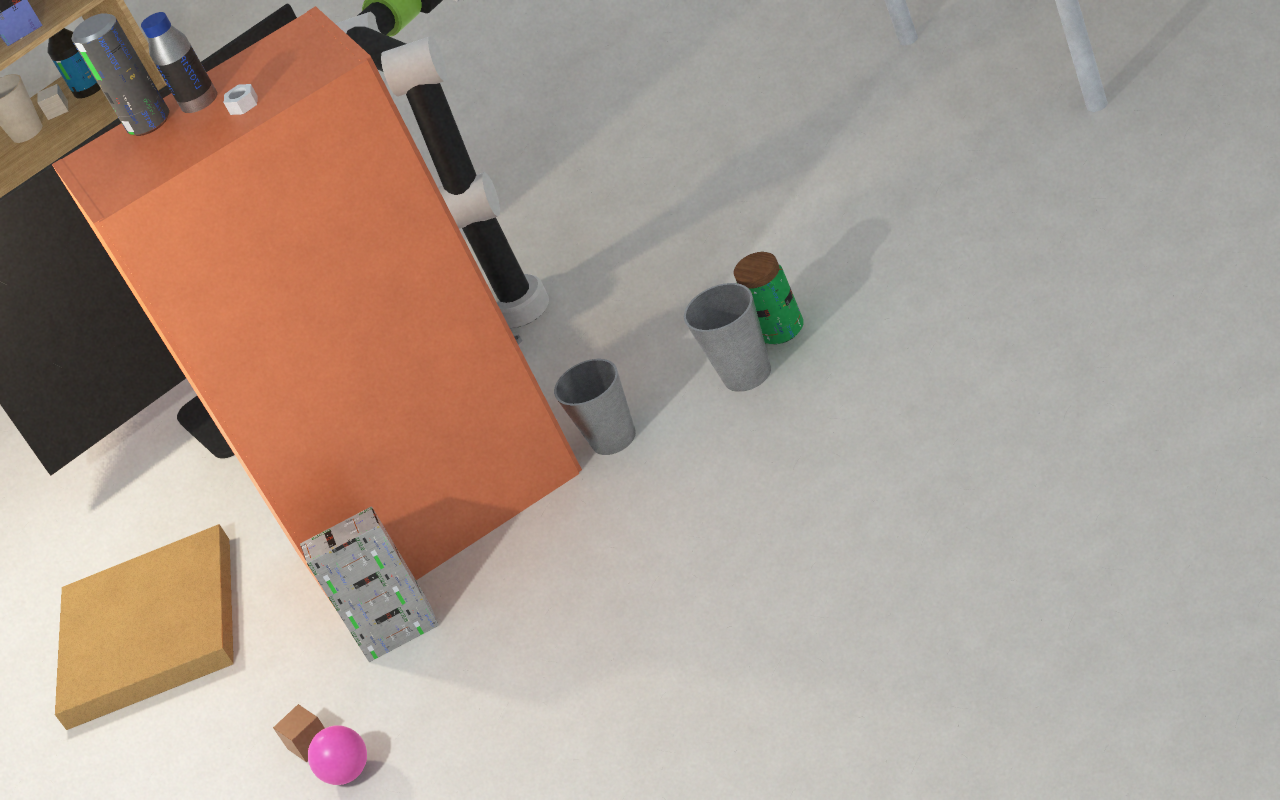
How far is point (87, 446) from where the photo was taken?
3.246m

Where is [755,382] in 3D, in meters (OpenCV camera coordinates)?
(0.144, -0.022, 2.988)

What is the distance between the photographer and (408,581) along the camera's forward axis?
2.821 metres

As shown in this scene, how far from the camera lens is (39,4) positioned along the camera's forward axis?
4113mm

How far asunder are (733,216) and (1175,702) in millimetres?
1132

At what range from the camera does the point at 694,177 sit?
11.134 feet

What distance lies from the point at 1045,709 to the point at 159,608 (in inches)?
46.74

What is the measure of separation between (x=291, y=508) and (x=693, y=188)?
2.793 feet

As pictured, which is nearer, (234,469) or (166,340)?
(166,340)

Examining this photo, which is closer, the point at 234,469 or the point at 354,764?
the point at 354,764

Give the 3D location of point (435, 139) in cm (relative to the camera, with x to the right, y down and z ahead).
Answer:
(-26.7, -34.0, 312.8)

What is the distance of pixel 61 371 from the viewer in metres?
3.183

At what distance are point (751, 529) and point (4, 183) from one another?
6.149 ft

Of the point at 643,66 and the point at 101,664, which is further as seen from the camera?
the point at 643,66

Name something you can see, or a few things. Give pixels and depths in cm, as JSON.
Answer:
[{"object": "cube", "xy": [298, 730], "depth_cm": 275.9}, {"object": "jar", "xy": [770, 296], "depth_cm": 298.7}]

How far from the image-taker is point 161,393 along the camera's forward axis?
3.279 meters

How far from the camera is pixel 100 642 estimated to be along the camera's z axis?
3.030 metres

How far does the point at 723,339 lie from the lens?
2.928m
